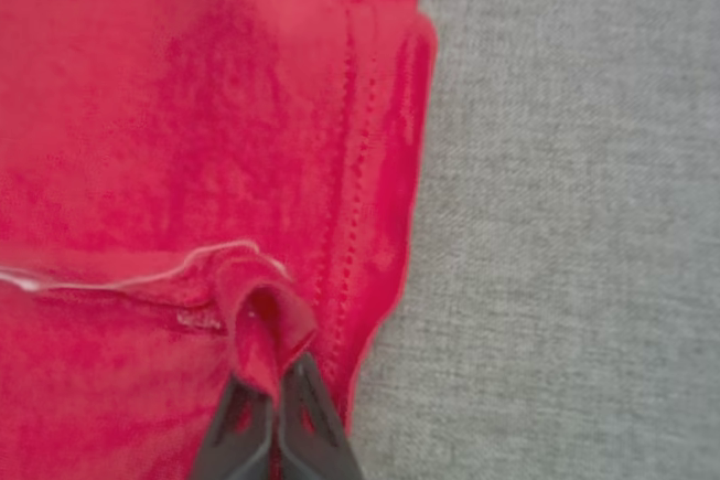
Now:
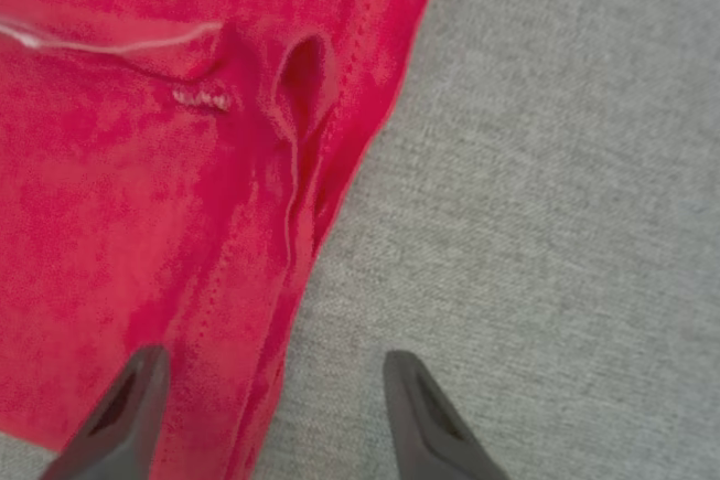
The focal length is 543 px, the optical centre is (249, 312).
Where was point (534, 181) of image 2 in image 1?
[591, 345]
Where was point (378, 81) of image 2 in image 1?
[382, 267]
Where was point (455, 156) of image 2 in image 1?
[490, 330]
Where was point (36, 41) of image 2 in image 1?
[35, 284]
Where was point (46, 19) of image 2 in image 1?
[44, 262]
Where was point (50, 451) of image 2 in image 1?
out of view
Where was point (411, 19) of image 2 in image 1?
[407, 200]
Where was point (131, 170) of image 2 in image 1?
[130, 393]
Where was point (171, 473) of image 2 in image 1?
out of view
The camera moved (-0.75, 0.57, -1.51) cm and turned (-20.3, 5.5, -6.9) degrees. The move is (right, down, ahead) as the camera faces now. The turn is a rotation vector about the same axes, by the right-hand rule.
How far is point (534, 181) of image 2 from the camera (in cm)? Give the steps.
Match in image 1: (591, 345)
Lens distortion: small
Without the rotation = (591, 345) rotated by (20.3, -5.5, 6.9) degrees = (536, 190)
Disparity in y = 190 - 181 = 9 px, too small to triangulate
Depth by eye ≈ 11.5 cm
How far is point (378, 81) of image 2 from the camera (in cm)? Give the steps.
Match in image 1: (382, 267)
Lens distortion: small
Without the rotation = (382, 267) rotated by (20.3, -5.5, 6.9) degrees = (354, 77)
Disparity in x = 354 - 378 = -24 px
Pixels from centre = 354 - 249 = 105 px
Depth = (focal length × move right - pixels from centre × move ahead) / disparity = (543 × (-0.75) - 105 × (-1.51)) / (-24) = (-407.25 - (-158.55)) / (-24) = -248.7 / (-24) = 10.4 cm
